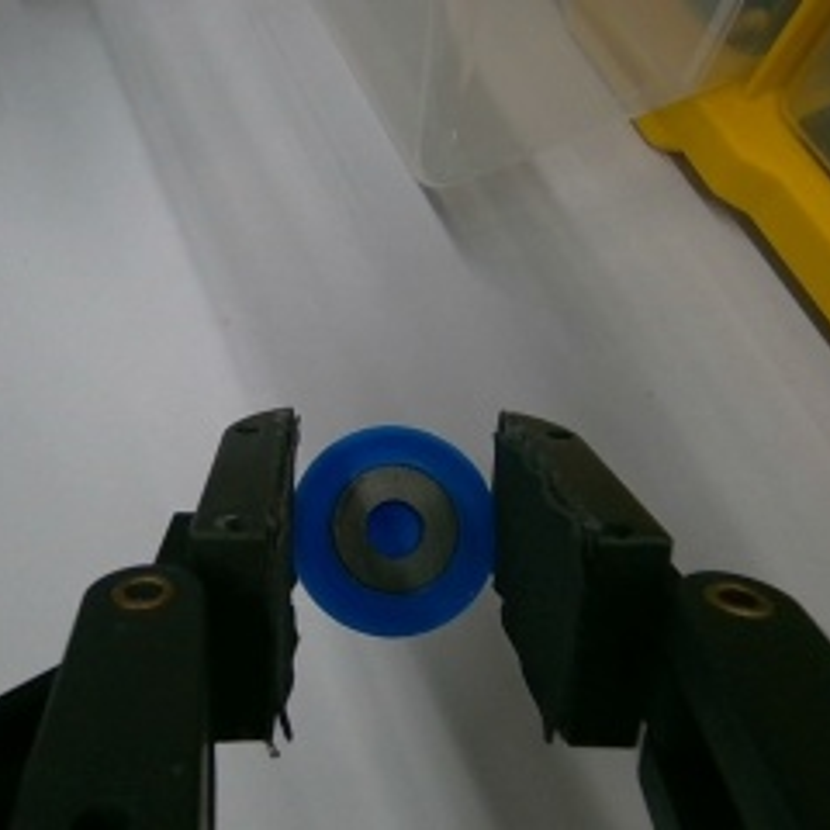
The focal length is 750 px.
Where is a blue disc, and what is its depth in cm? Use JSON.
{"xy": [395, 510], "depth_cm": 8.6}
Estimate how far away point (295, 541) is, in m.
0.086
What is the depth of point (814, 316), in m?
0.186
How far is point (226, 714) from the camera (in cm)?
7.5
